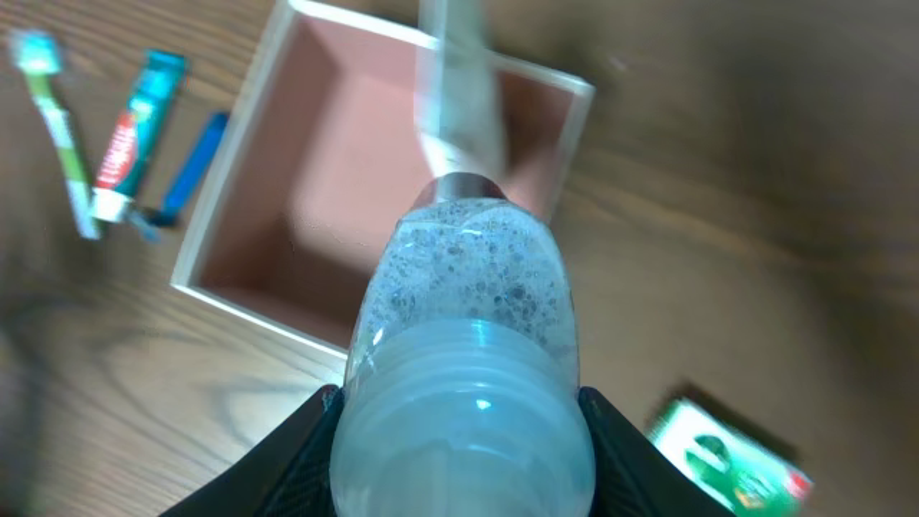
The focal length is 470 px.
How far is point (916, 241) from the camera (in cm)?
31.7
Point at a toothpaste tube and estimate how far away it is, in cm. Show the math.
Location: (132, 142)
Edge pixels: (103, 218), (168, 53)
Apparent size = √((168 - 103)² + (218 - 53)²) = 177 px
True size ≈ 14.6 cm
Distance = focal length × true size / apparent size = 470 × 14.6 / 177 = 38.8 cm
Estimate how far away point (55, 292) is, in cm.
38.3
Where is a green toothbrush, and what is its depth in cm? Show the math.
Location: (33, 45)
Edge pixels: (29, 31), (81, 234)
Apparent size = √((81 - 29)² + (234 - 31)²) = 210 px
True size ≈ 18.6 cm
Distance = focal length × true size / apparent size = 470 × 18.6 / 210 = 41.6 cm
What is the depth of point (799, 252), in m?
0.324
